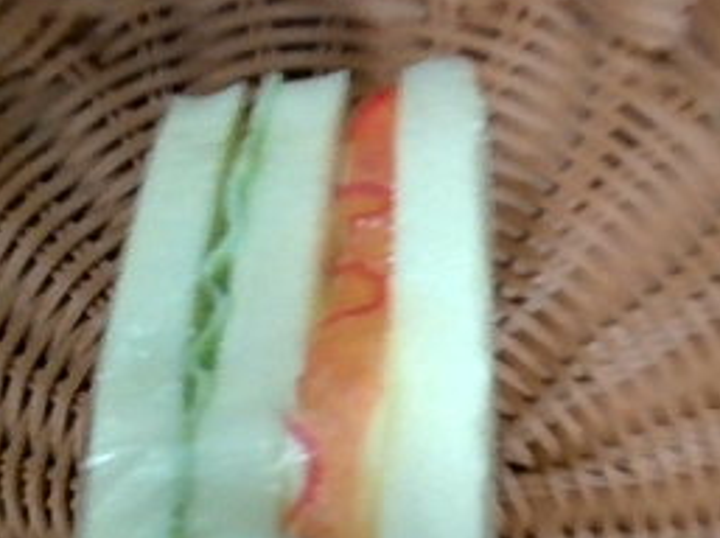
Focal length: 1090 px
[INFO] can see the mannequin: no
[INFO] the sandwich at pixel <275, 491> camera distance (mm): 130
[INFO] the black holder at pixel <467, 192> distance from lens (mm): no black holder in this image
